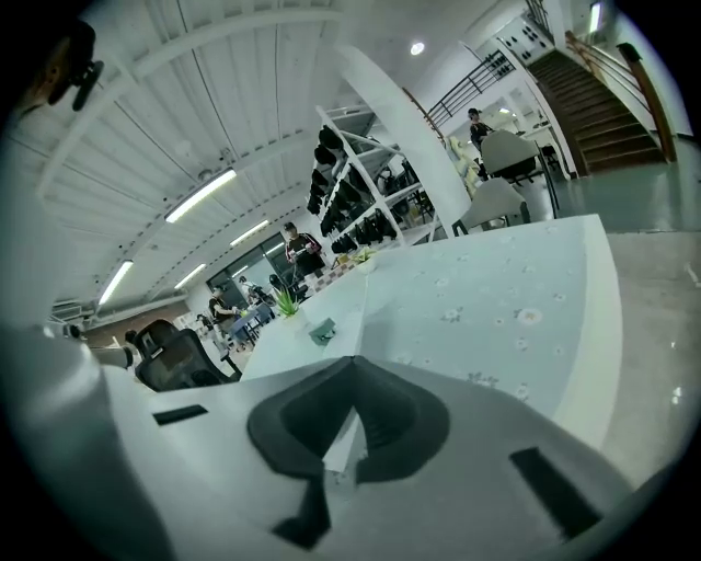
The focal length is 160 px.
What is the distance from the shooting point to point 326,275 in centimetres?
213.3

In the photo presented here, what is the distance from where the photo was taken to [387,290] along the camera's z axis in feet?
1.142

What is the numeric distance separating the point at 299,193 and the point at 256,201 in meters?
1.443

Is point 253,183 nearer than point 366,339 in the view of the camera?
No

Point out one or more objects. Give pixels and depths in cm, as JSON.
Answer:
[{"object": "stapler", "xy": [322, 330], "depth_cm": 26.9}]

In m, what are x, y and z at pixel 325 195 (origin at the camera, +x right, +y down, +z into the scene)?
(-0.388, -1.165, 2.296)

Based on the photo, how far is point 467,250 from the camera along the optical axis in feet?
0.956

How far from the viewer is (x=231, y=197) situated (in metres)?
2.843

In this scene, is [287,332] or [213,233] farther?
[213,233]

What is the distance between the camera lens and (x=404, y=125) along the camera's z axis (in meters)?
1.051

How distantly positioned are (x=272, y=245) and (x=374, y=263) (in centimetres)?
488.8

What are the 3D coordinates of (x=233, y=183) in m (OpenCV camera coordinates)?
(-2.233, -1.718, 2.504)

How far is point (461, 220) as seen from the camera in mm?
1090

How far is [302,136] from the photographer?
2.306 metres

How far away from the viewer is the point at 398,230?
125.1 cm

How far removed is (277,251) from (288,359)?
5016 millimetres

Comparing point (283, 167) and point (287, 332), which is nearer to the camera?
point (287, 332)

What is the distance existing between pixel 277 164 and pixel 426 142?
295.8 centimetres
